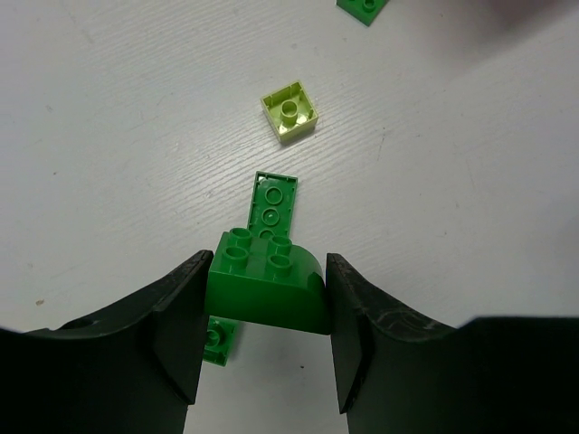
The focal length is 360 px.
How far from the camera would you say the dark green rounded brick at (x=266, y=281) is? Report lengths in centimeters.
I'd say 11.8 centimeters.
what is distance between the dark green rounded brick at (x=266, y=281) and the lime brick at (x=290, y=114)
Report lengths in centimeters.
18.3 centimeters
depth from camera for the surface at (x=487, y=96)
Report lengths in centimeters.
About 28.0 centimeters from the camera.
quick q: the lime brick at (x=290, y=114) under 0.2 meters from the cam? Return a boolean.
false
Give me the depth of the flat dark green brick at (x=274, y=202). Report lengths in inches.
Somewhere near 10.6 inches.
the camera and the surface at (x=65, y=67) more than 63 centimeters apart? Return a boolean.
false
